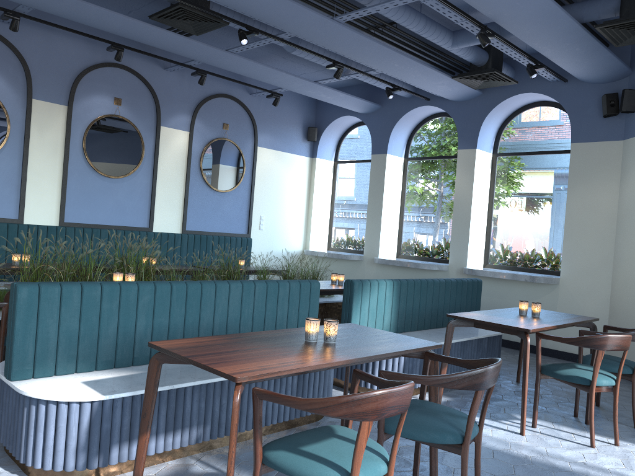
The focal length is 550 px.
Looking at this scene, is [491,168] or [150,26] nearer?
[150,26]

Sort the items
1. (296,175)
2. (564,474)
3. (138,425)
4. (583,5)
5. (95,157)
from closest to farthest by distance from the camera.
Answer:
1. (138,425)
2. (564,474)
3. (583,5)
4. (95,157)
5. (296,175)

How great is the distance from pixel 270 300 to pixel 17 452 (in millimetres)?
1798

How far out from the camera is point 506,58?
7.51 m

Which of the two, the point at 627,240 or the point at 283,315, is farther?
the point at 627,240

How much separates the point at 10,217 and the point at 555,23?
20.7 ft

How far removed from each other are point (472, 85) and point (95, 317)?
5883 millimetres

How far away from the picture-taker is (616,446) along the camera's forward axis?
12.6 feet

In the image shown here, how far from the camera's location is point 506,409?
450 cm

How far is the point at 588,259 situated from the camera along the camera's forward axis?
21.8 feet

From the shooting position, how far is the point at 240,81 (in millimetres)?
8200

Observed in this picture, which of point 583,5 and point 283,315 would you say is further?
point 583,5

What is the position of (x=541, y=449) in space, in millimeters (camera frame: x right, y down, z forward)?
(1491, 1412, 3667)

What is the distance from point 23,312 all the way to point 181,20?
13.3 feet

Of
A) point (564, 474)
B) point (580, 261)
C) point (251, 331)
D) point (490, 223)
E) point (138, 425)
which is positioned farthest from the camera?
point (490, 223)

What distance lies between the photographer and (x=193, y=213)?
8.39 m

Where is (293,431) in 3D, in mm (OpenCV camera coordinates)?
(-158, 1283, 3642)

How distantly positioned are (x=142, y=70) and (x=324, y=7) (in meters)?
2.88

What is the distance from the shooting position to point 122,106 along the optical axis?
7498mm

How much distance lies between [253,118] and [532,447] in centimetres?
680

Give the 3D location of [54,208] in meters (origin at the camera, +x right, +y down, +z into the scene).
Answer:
(-3.32, -0.37, 6.96)

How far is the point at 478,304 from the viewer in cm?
614

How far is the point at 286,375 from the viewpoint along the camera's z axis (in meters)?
2.48
